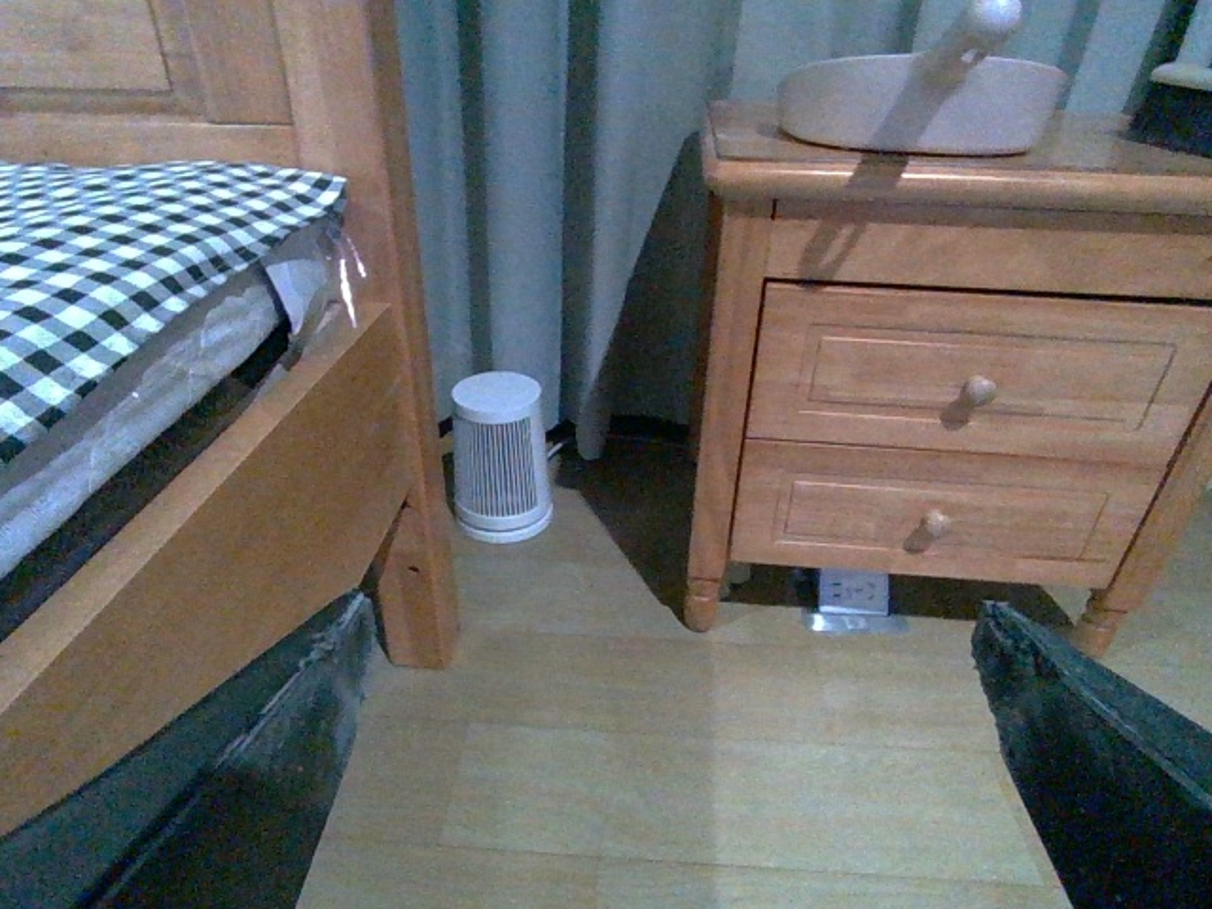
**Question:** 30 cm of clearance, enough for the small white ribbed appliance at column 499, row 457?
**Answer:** Yes.

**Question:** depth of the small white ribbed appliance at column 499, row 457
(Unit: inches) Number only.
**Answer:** 36.0

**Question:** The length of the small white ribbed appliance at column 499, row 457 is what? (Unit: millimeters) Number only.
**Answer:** 219

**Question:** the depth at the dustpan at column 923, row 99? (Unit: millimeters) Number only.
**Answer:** 562

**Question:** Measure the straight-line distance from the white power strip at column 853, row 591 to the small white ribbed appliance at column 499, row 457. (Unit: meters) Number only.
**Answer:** 0.447

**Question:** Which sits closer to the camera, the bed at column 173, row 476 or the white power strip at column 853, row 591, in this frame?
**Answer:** bed

